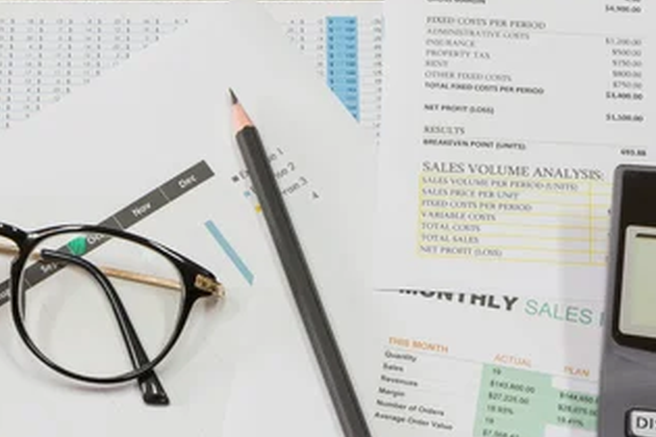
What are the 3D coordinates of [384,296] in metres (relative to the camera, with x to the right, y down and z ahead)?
(0.02, 0.03, 0.52)

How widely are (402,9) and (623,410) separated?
217 millimetres

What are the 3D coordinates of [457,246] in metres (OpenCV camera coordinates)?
(0.06, 0.01, 0.53)

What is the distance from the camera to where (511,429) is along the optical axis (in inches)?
19.5

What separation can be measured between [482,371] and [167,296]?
0.14 m

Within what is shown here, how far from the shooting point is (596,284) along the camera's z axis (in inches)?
20.5

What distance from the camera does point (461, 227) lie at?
53cm

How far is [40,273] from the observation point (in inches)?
20.7

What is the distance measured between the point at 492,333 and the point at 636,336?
67mm

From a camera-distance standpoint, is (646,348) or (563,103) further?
(563,103)

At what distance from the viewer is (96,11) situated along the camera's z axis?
0.58m

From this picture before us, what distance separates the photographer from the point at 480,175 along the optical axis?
54 centimetres

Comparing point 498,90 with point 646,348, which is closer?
point 646,348

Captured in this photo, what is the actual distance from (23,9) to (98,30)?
1.6 inches

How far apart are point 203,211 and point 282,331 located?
68 millimetres

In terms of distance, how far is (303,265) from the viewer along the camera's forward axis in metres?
0.52

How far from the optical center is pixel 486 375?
0.51 metres

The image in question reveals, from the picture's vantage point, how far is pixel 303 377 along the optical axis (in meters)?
0.50

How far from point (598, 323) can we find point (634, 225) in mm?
59

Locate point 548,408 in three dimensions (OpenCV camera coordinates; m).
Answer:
(0.09, 0.08, 0.50)
